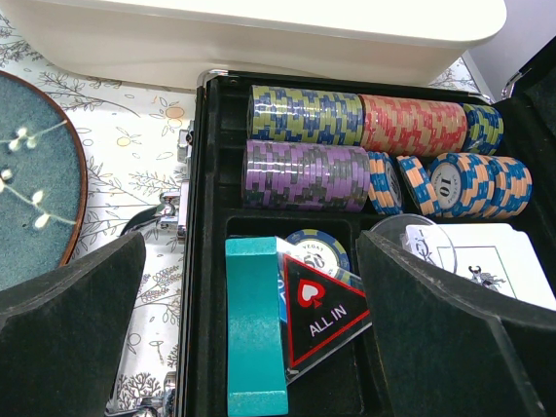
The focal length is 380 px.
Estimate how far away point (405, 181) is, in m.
0.22
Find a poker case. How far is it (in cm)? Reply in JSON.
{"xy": [345, 388], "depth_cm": 18.1}
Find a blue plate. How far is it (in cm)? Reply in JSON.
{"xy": [14, 169], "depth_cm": 21.4}
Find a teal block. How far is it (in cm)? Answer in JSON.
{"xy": [256, 377], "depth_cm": 15.9}
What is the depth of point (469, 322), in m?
0.07
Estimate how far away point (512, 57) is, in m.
0.34
